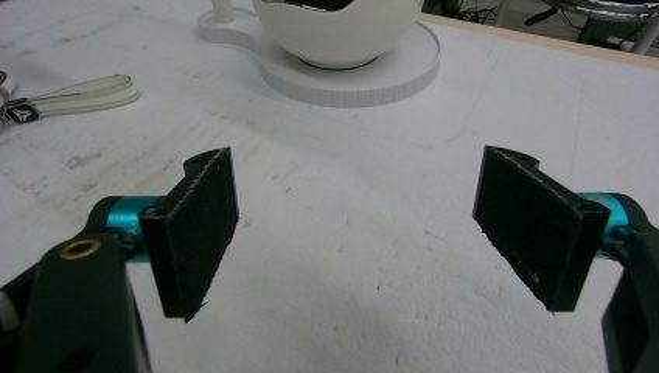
Operator: Work out how far pixel (518, 286) is from the camera's viewpoint. [cm] Format: JSON
Robot: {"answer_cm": 15.9}
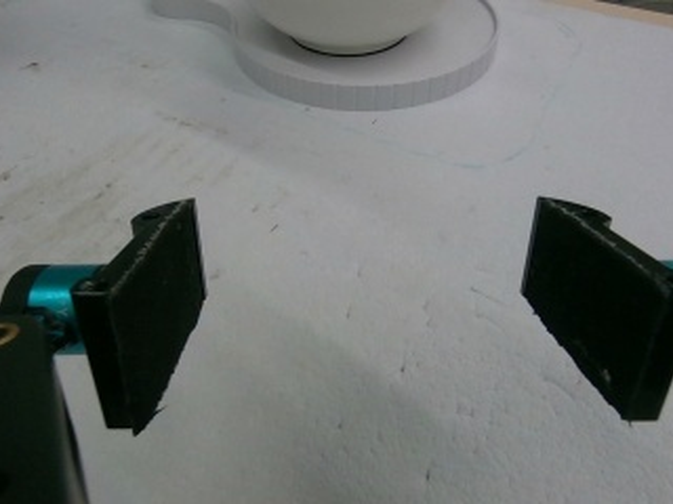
Operator: Work out how far pixel (55, 89) is from the camera's viewpoint. [cm] Format: JSON
Robot: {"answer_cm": 26.9}
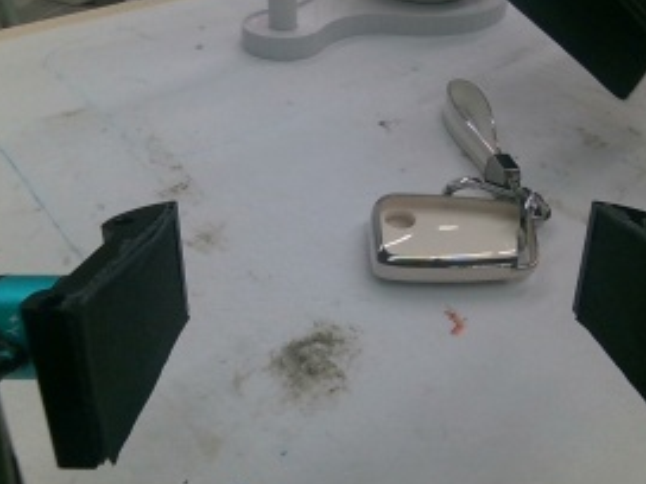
Operator: Work out how far pixel (338, 335) is from the camera's viewpoint. [cm] Format: JSON
Robot: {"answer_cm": 18.6}
